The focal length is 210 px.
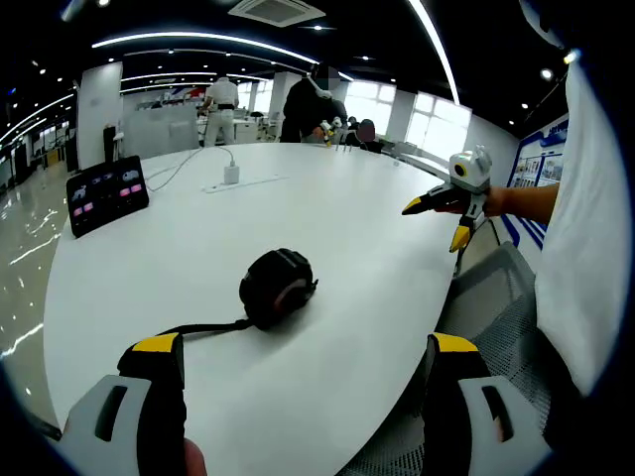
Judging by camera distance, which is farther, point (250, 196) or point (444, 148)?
point (444, 148)

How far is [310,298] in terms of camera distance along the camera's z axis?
283 millimetres

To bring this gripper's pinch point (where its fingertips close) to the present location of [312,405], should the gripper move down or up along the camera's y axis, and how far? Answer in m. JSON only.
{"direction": "down", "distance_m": 0.105}

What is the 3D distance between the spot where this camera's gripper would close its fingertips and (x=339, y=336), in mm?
141

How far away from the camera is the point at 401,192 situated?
0.822m

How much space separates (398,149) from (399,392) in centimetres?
446.1

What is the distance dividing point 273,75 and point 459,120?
5494mm

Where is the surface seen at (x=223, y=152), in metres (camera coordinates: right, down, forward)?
(-0.425, -0.430, 0.889)

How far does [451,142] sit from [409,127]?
120.6 cm

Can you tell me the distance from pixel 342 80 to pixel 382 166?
5844mm

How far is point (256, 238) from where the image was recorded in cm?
37.4

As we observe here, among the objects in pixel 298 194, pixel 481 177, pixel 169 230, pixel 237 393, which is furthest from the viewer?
pixel 298 194

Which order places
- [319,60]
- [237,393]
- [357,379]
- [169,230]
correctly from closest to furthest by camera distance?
1. [237,393]
2. [357,379]
3. [169,230]
4. [319,60]

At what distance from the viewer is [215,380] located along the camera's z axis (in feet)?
0.534

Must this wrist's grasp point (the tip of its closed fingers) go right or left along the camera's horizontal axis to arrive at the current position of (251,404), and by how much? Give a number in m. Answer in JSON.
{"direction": "left", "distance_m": 0.062}

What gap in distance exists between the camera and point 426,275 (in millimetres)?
374

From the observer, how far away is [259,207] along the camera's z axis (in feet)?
1.560

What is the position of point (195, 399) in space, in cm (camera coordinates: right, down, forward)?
(-11.4, 15.6, 13.8)

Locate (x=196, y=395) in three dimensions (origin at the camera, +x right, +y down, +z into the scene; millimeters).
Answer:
(-114, 153, 142)

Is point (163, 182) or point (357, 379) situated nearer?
point (357, 379)

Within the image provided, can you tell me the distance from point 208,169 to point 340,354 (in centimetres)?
71.6

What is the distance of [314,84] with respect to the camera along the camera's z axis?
1.292 meters

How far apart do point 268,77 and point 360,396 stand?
7.285m

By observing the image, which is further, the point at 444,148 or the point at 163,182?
the point at 444,148

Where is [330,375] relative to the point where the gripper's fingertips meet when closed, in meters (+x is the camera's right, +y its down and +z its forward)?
(0.018, 0.088, 0.079)

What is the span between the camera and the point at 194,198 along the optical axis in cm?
46.0

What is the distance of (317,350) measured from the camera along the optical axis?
21.9cm
